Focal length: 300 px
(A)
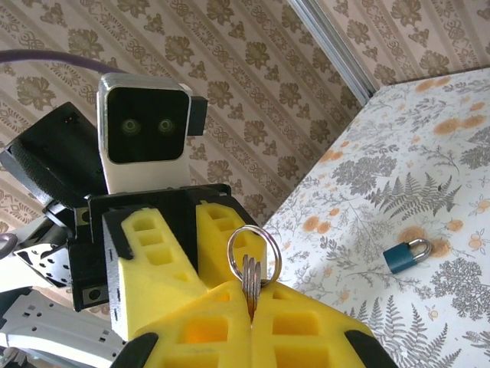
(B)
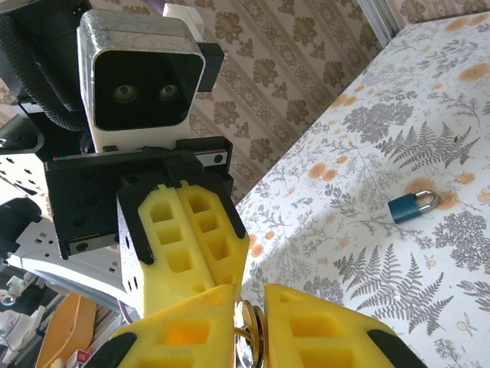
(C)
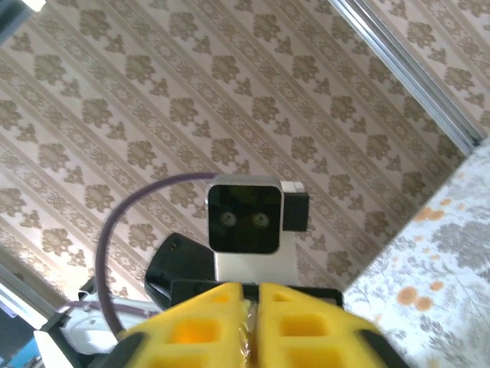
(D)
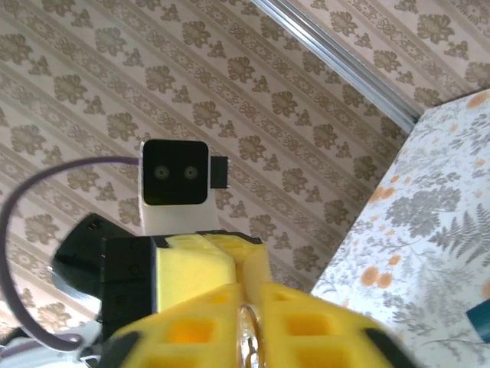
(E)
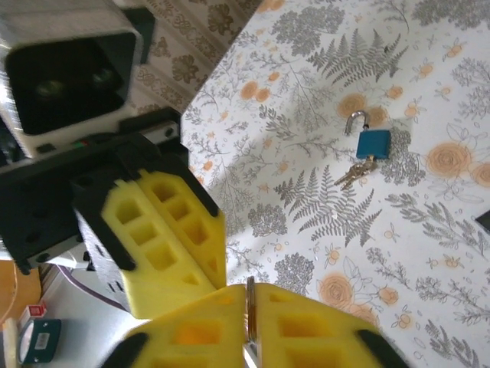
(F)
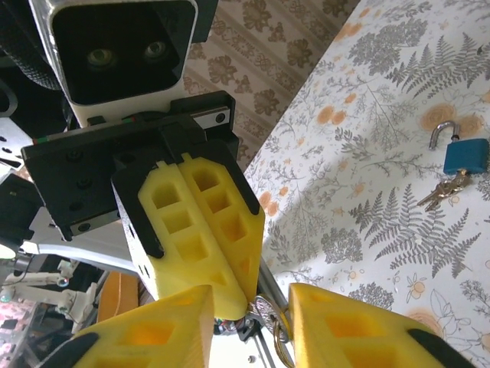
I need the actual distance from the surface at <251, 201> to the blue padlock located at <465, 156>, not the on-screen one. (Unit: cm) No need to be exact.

29 cm

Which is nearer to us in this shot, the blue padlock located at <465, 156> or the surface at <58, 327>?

the blue padlock located at <465, 156>

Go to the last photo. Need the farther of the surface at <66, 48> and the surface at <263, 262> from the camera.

the surface at <263, 262>

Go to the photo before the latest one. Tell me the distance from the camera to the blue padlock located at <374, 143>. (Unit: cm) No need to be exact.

37 cm

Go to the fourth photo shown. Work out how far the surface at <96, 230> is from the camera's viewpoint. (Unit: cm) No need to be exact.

24 cm

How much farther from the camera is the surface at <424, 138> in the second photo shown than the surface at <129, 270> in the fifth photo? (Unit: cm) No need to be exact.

37 cm

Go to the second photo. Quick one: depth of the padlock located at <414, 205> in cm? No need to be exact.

40 cm

